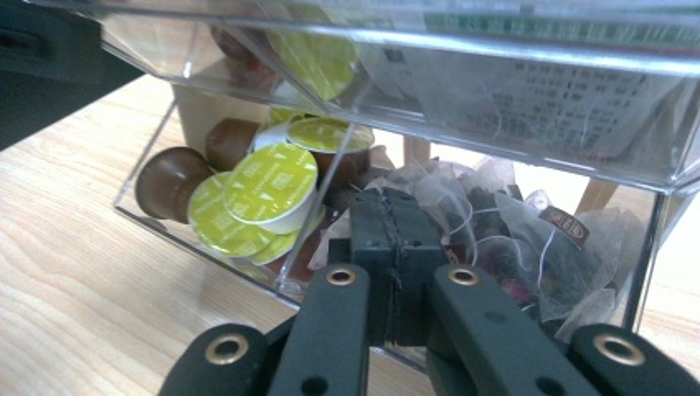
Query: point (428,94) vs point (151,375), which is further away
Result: point (151,375)
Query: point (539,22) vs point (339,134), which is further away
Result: point (339,134)
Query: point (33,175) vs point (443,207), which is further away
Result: point (33,175)
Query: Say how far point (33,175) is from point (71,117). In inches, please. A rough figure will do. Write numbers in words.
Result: five inches
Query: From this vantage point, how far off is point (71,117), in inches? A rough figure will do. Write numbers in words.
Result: nineteen inches
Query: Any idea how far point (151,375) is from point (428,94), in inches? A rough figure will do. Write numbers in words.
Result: nine inches
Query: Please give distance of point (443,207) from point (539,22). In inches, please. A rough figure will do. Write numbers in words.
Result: four inches
